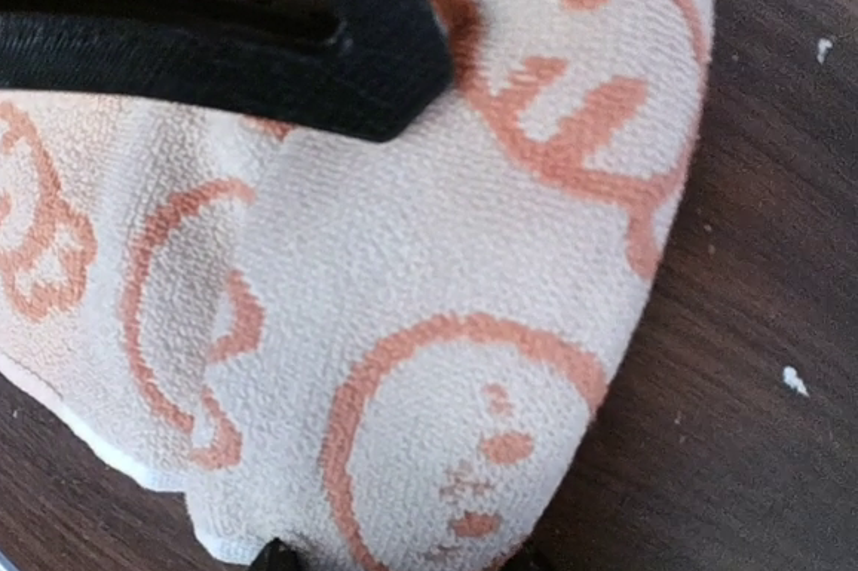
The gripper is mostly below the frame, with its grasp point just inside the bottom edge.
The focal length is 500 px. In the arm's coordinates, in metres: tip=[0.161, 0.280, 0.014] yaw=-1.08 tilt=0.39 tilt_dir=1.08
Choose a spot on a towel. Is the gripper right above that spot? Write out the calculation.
Towel: pixel (348, 343)
Where the gripper would land: (398, 565)
Offset right in the image ≈ -0.003 m
Offset up in the image ≈ 0.049 m
Image right, in the arm's axes = (cos(yaw), sin(yaw)) = (cos(-1.08), sin(-1.08)) = (0.471, -0.882)
Image up, in the arm's axes = (-sin(yaw), cos(yaw)) = (0.882, 0.471)
Move = offset right · image right + offset up · image up = -0.003 · (0.471, -0.882) + 0.049 · (0.882, 0.471) = (0.042, 0.026) m
New position = tip + move = (0.161, 0.280) + (0.042, 0.026) = (0.203, 0.306) m
Distance to move = √(0.042² + 0.026²) = 0.049 m
Lined up (within 0.02 m)? 0.049 ≥ 0.02, so no
